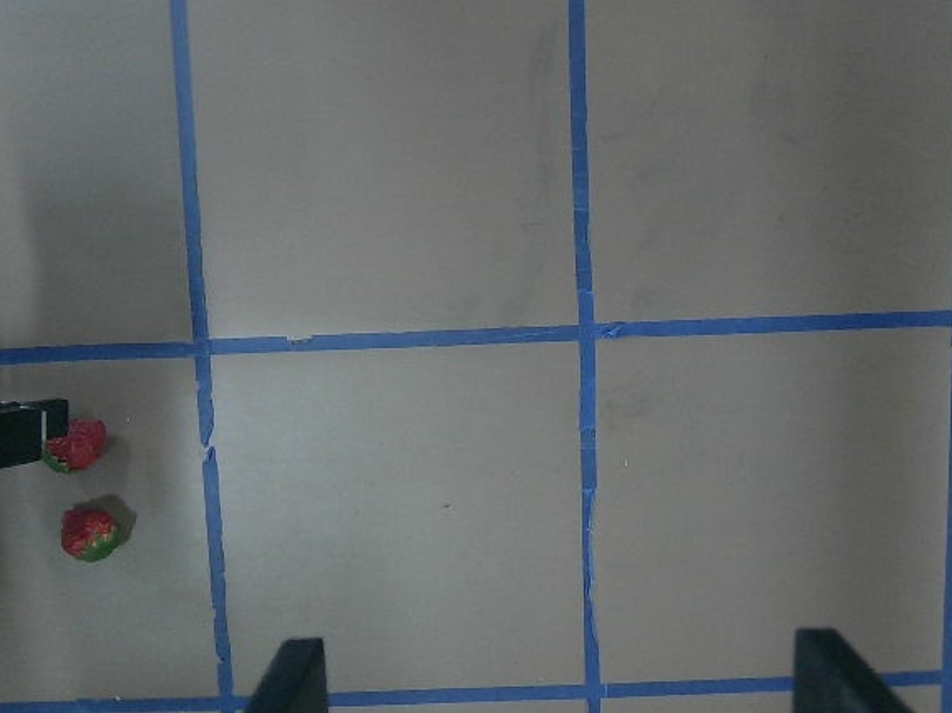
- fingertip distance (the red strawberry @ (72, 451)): 16 inches
